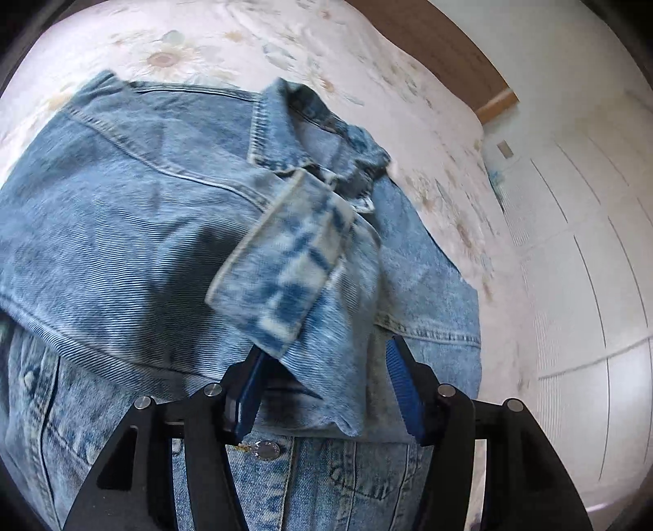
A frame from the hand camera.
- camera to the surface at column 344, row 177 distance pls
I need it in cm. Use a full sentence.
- The camera is separated from the surface at column 344, row 177 by 23.2 centimeters.
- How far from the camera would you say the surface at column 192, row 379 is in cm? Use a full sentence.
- The surface at column 192, row 379 appears at a camera distance of 10.4 centimeters.
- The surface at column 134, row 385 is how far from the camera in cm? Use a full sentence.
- From where the picture was taken, the surface at column 134, row 385 is about 8.3 centimeters away.
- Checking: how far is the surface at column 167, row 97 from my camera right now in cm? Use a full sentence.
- Along the camera's viewing axis, the surface at column 167, row 97 is 15.7 centimeters out.
